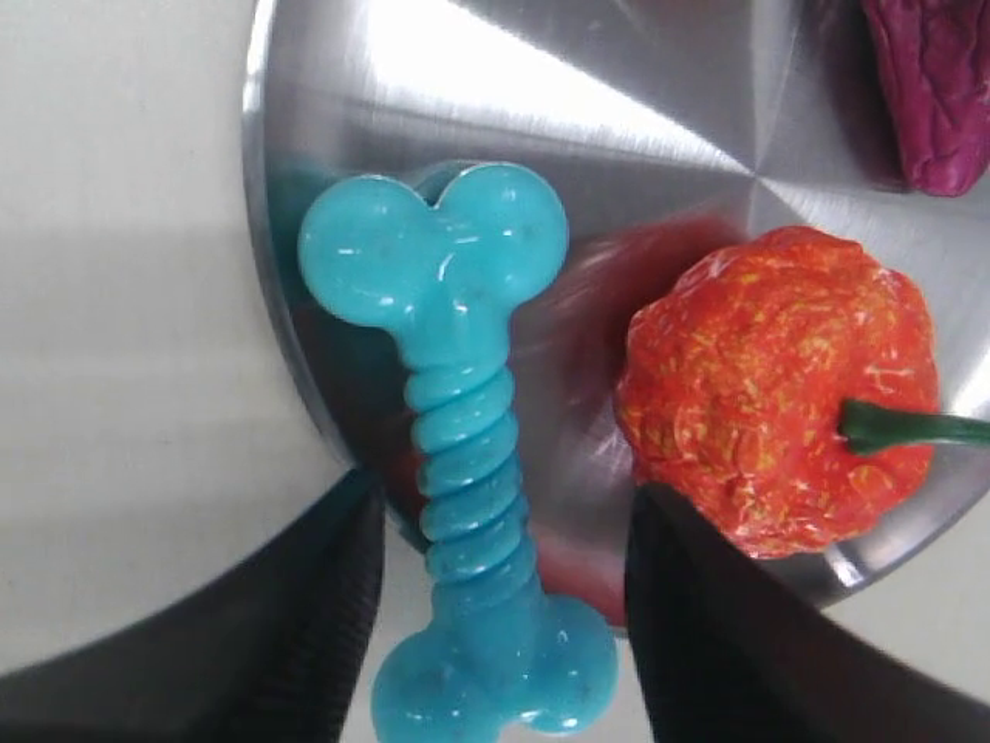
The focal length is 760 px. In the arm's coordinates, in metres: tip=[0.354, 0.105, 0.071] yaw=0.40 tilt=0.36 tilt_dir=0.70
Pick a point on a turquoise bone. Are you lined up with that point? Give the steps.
Turquoise bone: at (464, 449)
Spot straight below the gripper: (419, 441)
Offset right in the image ≈ 0.008 m
Offset up in the image ≈ -0.001 m
Image right, in the arm's axes = (cos(yaw), sin(yaw)) = (cos(0.40), sin(0.40)) = (0.921, 0.389)
Image up, in the arm's axes = (-sin(yaw), cos(yaw)) = (-0.389, 0.921)
Move = offset right · image right + offset up · image up = 0.008 · (0.921, 0.389) + (-0.001) · (-0.389, 0.921) = (0.008, 0.002) m
Goal = tip + move = (0.354, 0.105) + (0.008, 0.002) = (0.362, 0.107) m
Distance to move = √(0.008² + 0.002²) = 0.008 m
Lined up (within 0.02 m)? 0.008 < 0.02, so yes
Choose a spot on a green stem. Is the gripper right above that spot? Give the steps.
Green stem: at (890, 427)
Spot straight below the gripper: (419, 441)
Offset right in the image ≈ 0.095 m
Offset up in the image ≈ 0.006 m
Image right, in the arm's axes = (cos(yaw), sin(yaw)) = (cos(0.40), sin(0.40)) = (0.921, 0.389)
Image up, in the arm's axes = (-sin(yaw), cos(yaw)) = (-0.389, 0.921)
Move = offset right · image right + offset up · image up = 0.095 · (0.921, 0.389) + 0.006 · (-0.389, 0.921) = (0.085, 0.042) m
Goal = tip + move = (0.354, 0.105) + (0.085, 0.042) = (0.439, 0.147) m
Distance to move = √(0.085² + 0.042²) = 0.095 m
Lined up (within 0.02 m)? 0.095 ≥ 0.02, so no
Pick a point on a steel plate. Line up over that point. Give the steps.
Steel plate: at (464, 95)
Spot straight below the gripper: (419, 441)
Offset right in the image ≈ 0.018 m
Offset up in the image ≈ 0.074 m
Image right, in the arm's axes = (cos(yaw), sin(yaw)) = (cos(0.40), sin(0.40)) = (0.921, 0.389)
Image up, in the arm's axes = (-sin(yaw), cos(yaw)) = (-0.389, 0.921)
Move = offset right · image right + offset up · image up = 0.018 · (0.921, 0.389) + 0.074 · (-0.389, 0.921) = (-0.012, 0.075) m
Goal = tip + move = (0.354, 0.105) + (-0.012, 0.075) = (0.342, 0.180) m
Distance to move = √((-0.012)² + 0.075²) = 0.076 m
Lined up before moving (within 0.02 m)? 0.076 ≥ 0.02, so no
